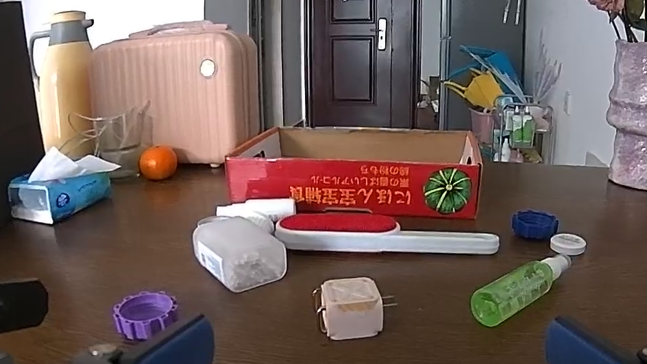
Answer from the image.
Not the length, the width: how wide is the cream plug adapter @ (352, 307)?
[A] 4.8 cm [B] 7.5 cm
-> A
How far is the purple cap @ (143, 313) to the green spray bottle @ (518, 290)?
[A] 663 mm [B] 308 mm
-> B
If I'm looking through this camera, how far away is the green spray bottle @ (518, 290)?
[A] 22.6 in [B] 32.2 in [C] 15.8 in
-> C
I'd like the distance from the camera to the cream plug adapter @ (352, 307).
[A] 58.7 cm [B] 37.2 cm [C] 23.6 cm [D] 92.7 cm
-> B
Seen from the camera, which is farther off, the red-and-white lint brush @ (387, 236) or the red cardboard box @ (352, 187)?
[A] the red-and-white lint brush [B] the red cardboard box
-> B
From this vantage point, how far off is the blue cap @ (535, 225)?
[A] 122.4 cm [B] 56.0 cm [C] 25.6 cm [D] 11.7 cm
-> B
